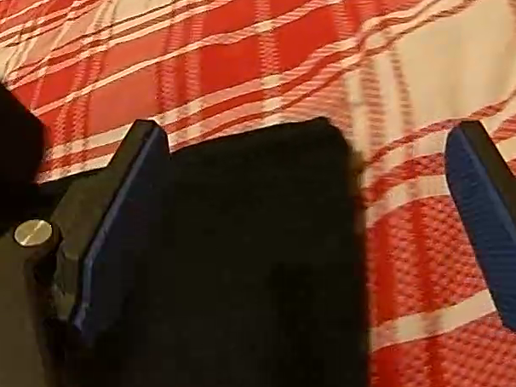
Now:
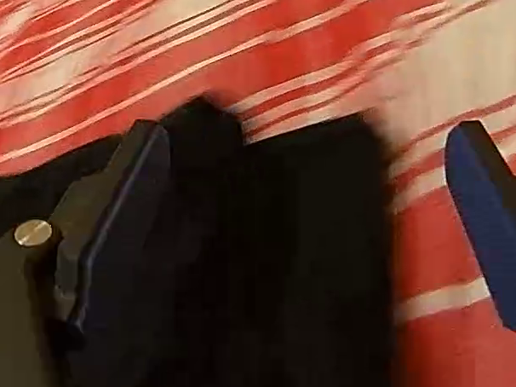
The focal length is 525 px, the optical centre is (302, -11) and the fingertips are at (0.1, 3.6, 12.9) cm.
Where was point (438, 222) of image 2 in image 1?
[413, 235]
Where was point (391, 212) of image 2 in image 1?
[363, 222]
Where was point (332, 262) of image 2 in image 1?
[294, 275]
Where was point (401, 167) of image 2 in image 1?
[374, 175]
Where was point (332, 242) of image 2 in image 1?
[294, 254]
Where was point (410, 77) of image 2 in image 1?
[377, 84]
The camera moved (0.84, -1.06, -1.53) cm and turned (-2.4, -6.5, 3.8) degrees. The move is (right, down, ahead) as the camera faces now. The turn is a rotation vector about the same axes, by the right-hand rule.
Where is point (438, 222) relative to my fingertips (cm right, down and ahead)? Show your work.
In image 1: (413, 235)
Lens distortion: large, but it mostly cancels out here
With the camera's turn undone = (413, 235) rotated by (2.4, 6.5, -3.8) degrees = (490, 206)
Shift in x = 490 − 438 = 52 px
Pixels from centre = 490 − 302 = 188 px
Depth = (focal length × move right − pixels from centre × move ahead) / shift = (525 × 0.84 − 188 × (-1.53)) / 52 = (441 − (-287.64)) / 52 = 728.64 / 52 = 14.0 cm
Right of the camera ≈ 4.0 cm
Down from the camera ≈ 6.8 cm
Offset = (right, down, depth) − fingertips = (4.0, 6.8, 14.0) − (0.1, 3.6, 12.9) = (3.9, 3.2, 1.1) cm
Between the fingers? no
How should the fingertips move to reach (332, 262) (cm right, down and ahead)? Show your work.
In image 1: (294, 275)
Lens distortion: large, but it mostly cancels out here
With the camera's turn undone = (294, 275) rotated by (2.4, 6.5, -3.8) degrees = (371, 247)
Shift in x = 371 − 332 = 39 px
Pixels from centre = 371 − 302 = 69 px
Depth = (focal length × move right − pixels from centre × move ahead) / shift = (525 × 0.84 − 69 × (-1.53)) / 39 = (441 − (-105.57)) / 39 = 546.57 / 39 = 14.0 cm
Right of the camera ≈ 0.9 cm
Down from the camera ≈ 8.0 cm
Offset = (right, down, depth) − fingertips = (0.9, 8.0, 14.0) − (0.1, 3.6, 12.9) = (0.8, 4.4, 1.1) cm
Between the fingers? no
